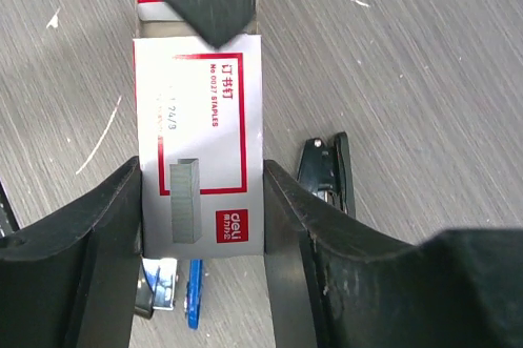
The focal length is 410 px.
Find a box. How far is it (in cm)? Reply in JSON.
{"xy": [197, 91], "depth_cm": 12.5}
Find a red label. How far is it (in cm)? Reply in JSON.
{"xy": [232, 221], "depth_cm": 12.6}
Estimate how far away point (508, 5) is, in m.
0.410
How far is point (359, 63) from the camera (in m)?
0.393
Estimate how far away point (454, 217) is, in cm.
37.3
